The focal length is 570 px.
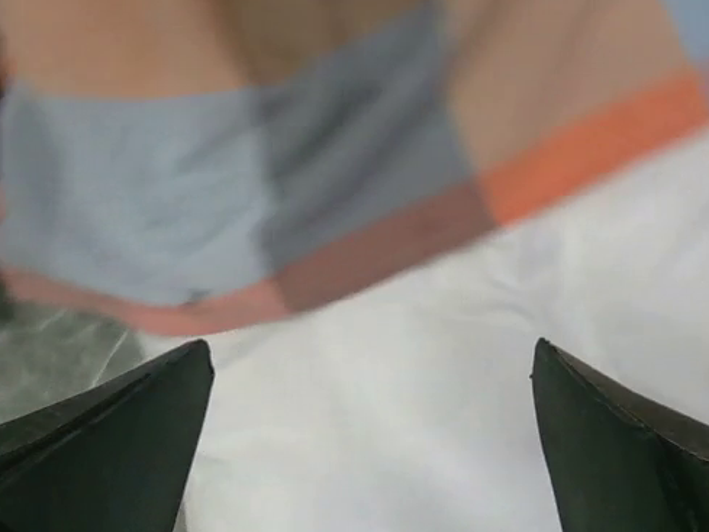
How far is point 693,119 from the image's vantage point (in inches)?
10.19

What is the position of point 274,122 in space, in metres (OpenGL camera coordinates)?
(-0.037, 0.066, -0.269)

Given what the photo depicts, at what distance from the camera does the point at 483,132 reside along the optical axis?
0.870 ft

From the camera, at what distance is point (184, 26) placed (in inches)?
10.26

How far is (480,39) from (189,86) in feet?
0.445

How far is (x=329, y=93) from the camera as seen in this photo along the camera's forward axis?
26.7cm

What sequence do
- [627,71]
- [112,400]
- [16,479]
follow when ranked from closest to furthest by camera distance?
[16,479] < [112,400] < [627,71]

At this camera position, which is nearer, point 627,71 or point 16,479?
point 16,479

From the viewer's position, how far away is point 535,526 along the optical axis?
0.324m

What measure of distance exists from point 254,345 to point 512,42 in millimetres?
221

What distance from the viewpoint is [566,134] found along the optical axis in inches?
10.32

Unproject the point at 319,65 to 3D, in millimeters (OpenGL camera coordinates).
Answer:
(-16, 92, -266)

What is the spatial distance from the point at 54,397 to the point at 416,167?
10.91 inches

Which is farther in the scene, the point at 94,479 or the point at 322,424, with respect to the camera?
the point at 322,424

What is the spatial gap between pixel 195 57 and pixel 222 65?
1.3 cm

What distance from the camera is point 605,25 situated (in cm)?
25.9

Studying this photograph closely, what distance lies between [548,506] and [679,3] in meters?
0.273

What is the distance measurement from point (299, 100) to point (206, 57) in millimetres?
45

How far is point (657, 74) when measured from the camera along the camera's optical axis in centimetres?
25.6

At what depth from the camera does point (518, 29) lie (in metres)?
0.261

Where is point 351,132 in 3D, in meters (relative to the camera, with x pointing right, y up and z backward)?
(-0.001, 0.062, -0.269)

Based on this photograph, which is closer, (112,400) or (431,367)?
(112,400)

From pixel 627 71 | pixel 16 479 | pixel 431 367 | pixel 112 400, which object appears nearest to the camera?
pixel 16 479
